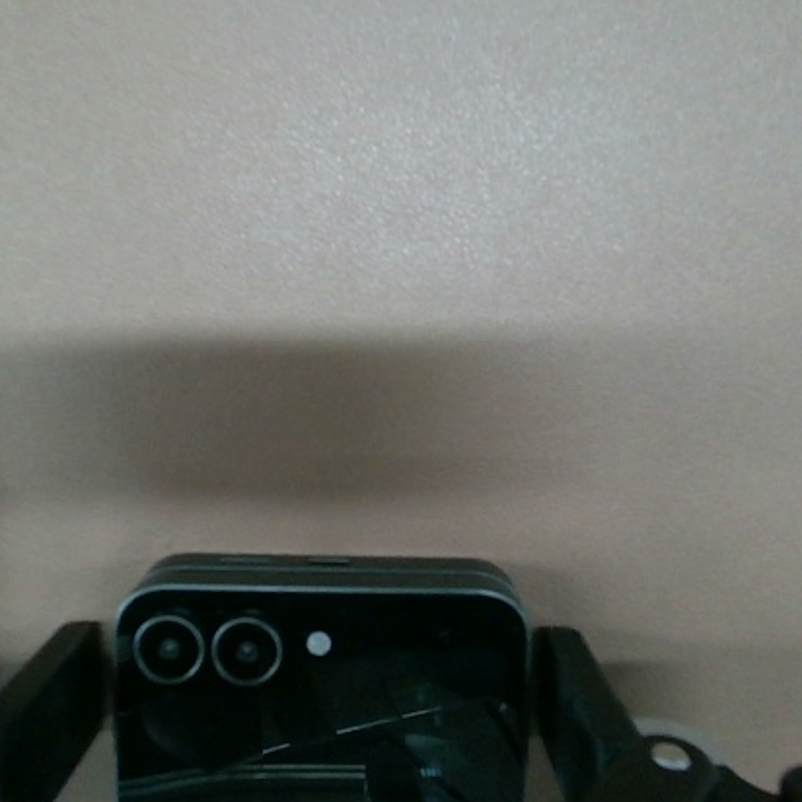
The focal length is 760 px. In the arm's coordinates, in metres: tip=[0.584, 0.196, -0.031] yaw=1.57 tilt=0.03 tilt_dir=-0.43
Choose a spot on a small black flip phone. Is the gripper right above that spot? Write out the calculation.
Small black flip phone: at (326, 697)
Spot straight below the gripper: (322, 642)
Offset right in the image ≈ 0.003 m
Offset up in the image ≈ 0.008 m (as if seen from straight overhead; perspective puts the point's pixel below the landing spot)
Image right, in the arm's axes = (cos(yaw), sin(yaw)) = (cos(1.57), sin(1.57)) = (0.001, 1.000)
Image up, in the arm's axes = (-sin(yaw), cos(yaw)) = (-1.000, 0.001)
Move = offset right × image right + offset up × image up = 0.003 × (0.001, 1.000) + 0.008 × (-1.000, 0.001) = (-0.008, 0.003) m
Target = tip + move = (0.584, 0.196) + (-0.008, 0.003) = (0.576, 0.199) m
Length of the move = √((-0.008)² + 0.003²) = 0.009 m
Lined up (within 0.02 m)? 0.009 < 0.02, so yes
